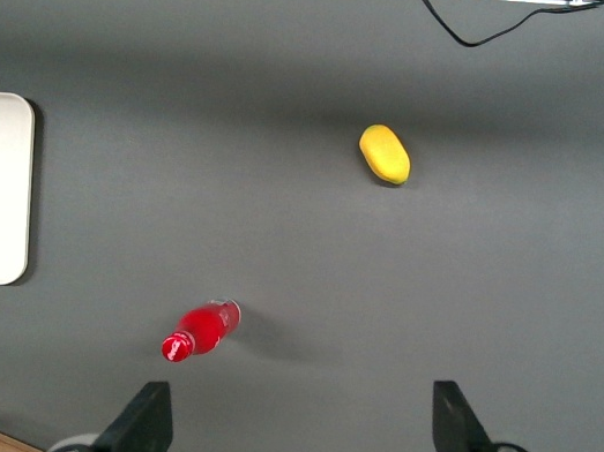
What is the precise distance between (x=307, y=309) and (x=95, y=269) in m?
0.31

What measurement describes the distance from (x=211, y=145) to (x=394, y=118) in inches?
10.10

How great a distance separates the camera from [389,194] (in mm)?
627

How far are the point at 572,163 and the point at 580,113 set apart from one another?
0.07 meters

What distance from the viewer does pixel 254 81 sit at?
2.106ft

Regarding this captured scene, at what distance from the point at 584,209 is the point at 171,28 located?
2.030 ft

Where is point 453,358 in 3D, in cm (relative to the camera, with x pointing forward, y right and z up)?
(63.0, 21.2, -18.6)

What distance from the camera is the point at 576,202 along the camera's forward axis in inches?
23.98

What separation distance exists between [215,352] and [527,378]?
1.444ft

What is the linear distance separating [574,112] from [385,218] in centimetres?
29.3

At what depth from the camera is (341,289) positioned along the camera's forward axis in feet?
2.09

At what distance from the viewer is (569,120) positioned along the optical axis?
0.61 meters

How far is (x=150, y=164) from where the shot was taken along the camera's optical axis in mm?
657

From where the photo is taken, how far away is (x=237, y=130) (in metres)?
0.65

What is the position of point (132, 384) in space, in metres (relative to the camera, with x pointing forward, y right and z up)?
(0.673, -0.243, -0.229)

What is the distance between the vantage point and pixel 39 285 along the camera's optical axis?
0.68 metres

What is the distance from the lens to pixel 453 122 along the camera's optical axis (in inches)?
24.49

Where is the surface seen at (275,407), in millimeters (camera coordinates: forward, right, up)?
(653, -38, -260)
